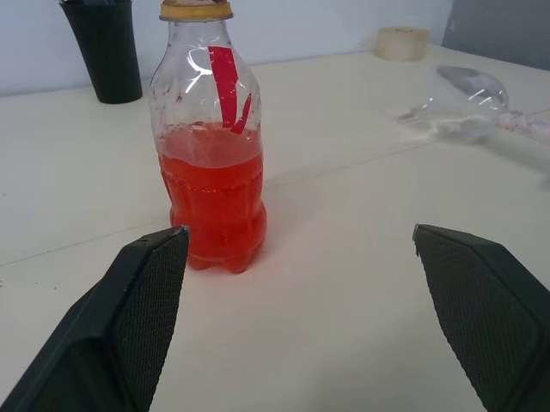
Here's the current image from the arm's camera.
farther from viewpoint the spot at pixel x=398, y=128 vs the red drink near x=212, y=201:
the spot at pixel x=398, y=128
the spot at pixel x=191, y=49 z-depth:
0.148 metres
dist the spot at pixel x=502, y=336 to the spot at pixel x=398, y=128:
0.360 metres
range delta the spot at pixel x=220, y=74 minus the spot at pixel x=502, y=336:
0.086 metres
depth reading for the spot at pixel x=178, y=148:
0.165 metres
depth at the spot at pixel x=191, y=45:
0.148 metres
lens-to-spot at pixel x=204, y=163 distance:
0.167 metres
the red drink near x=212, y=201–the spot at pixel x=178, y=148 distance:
0.032 metres
